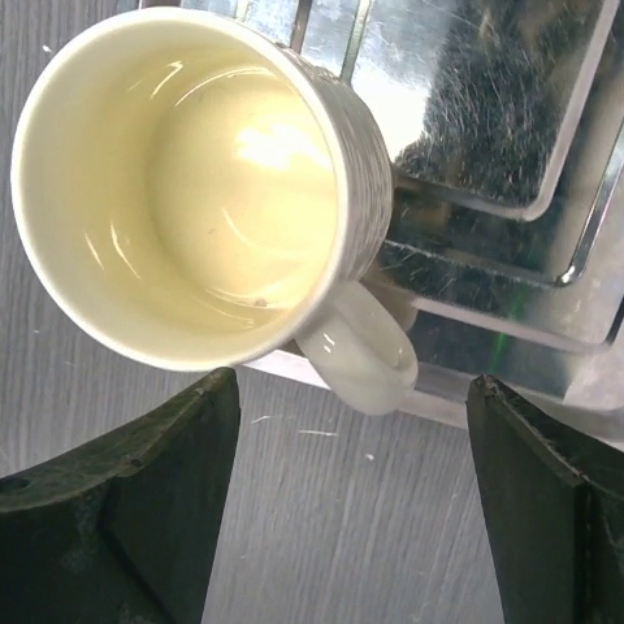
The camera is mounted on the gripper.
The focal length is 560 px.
(1) how much further does the gripper need to advance to be level with the cup
[A] 5.3 centimeters
[B] 13.1 centimeters
[C] 8.4 centimeters
Solution: [C]
(2) Horizontal alignment with the cup requires moving which way, left or right?
[A] right
[B] left
Solution: [B]
